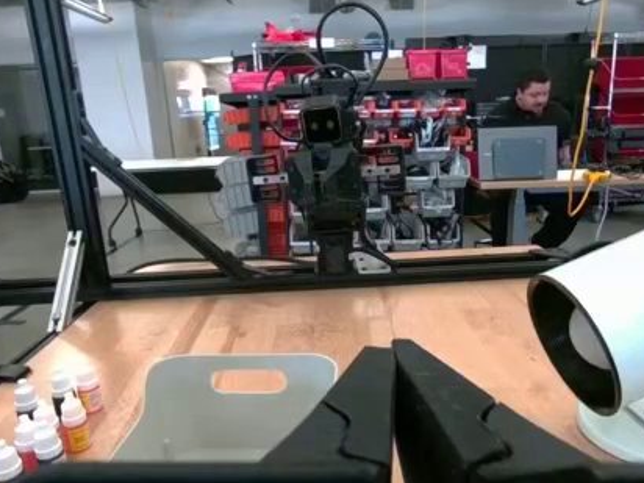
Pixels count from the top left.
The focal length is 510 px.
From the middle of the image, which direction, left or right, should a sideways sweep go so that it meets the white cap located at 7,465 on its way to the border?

Left

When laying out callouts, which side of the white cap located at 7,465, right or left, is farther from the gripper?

Left

